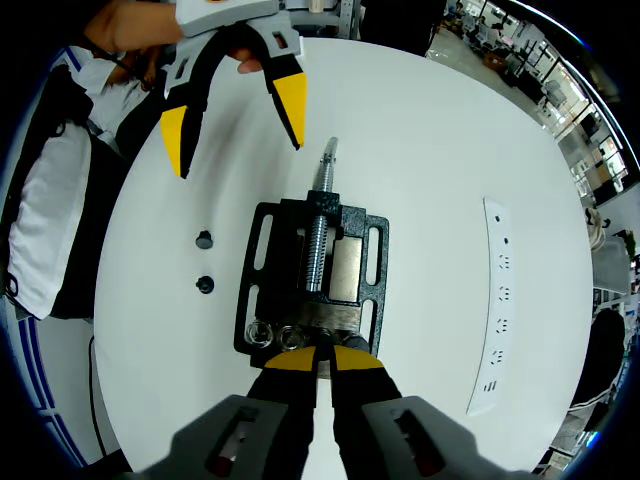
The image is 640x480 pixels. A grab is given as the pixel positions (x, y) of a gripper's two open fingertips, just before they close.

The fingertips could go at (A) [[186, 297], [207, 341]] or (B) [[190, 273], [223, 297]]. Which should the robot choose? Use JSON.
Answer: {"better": "B", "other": "misses"}

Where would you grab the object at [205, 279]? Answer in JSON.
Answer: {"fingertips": [[193, 259], [220, 312]]}

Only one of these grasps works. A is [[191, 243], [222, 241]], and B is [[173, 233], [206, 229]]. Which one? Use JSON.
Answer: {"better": "A", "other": "finger_hits_object"}

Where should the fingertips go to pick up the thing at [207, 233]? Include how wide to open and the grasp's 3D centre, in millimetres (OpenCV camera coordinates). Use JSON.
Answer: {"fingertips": [[194, 243], [218, 239]], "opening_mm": 32, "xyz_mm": [-126, -5, 202]}

